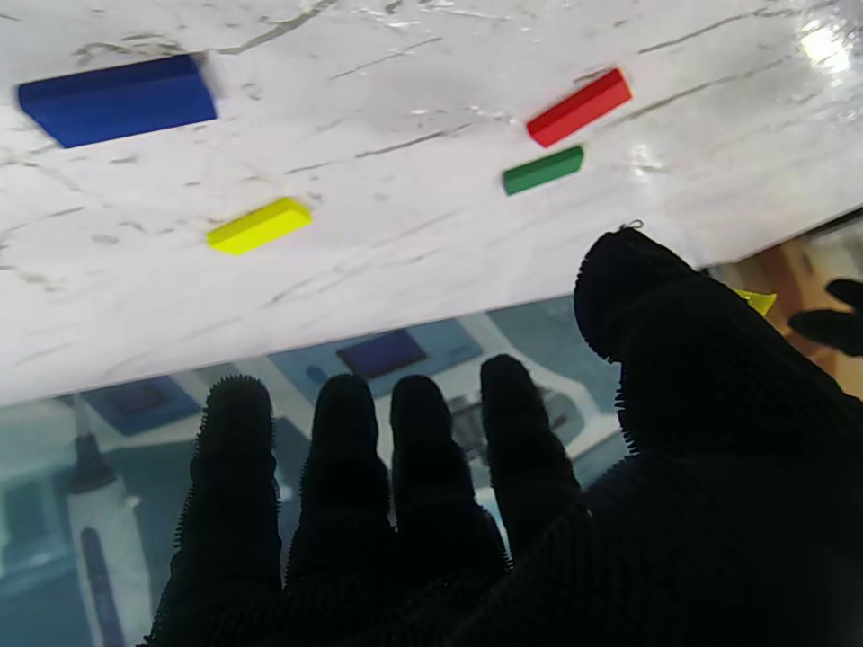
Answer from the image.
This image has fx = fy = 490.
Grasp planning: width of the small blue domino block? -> About 2.0 centimeters.
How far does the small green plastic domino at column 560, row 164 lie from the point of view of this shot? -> Looks like 25.3 centimeters.
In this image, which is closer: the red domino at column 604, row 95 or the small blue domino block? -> Pretty sure it's the small blue domino block.
